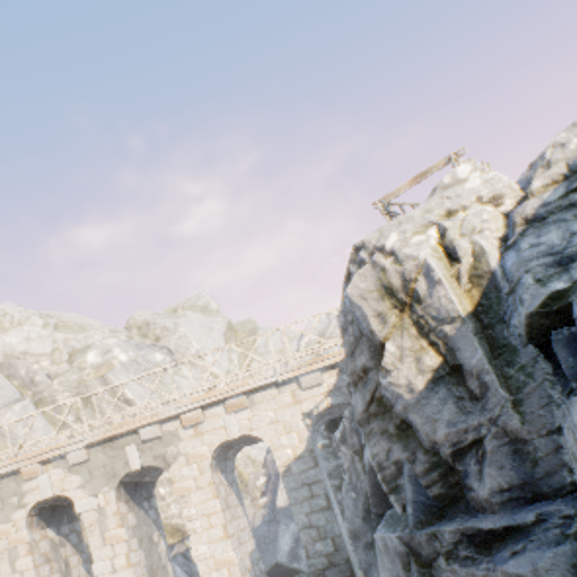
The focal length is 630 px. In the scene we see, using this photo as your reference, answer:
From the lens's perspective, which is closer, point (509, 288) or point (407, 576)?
point (509, 288)

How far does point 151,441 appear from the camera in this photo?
17760 mm

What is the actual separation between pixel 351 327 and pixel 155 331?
3250 centimetres

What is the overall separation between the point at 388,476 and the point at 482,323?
365 cm

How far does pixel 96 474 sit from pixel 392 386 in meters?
11.6

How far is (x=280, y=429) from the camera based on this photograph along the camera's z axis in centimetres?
1757

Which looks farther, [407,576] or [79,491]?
[79,491]

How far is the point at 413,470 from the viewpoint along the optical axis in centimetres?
989

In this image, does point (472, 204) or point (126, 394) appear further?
point (126, 394)

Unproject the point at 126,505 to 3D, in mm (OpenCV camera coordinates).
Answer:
(-5003, 6707, 18073)

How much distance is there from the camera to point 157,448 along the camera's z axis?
17685 mm

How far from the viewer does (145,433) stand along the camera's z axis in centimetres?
1764

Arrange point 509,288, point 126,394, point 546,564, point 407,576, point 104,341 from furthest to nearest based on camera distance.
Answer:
1. point 104,341
2. point 126,394
3. point 407,576
4. point 509,288
5. point 546,564

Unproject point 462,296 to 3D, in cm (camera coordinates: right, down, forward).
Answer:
(223, 17, 875)

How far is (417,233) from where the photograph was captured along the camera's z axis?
9640 mm

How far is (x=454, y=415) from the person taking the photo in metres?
8.59

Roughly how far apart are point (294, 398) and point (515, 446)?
33.7 feet

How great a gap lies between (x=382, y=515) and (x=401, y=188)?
6199 millimetres

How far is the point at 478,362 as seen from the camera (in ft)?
27.0

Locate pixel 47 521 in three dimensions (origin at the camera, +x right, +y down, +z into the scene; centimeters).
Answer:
(-784, 761, 1876)

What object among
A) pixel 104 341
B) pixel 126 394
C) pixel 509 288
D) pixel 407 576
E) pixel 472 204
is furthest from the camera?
pixel 104 341

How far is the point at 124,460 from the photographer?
17.7m

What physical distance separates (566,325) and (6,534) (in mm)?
16714
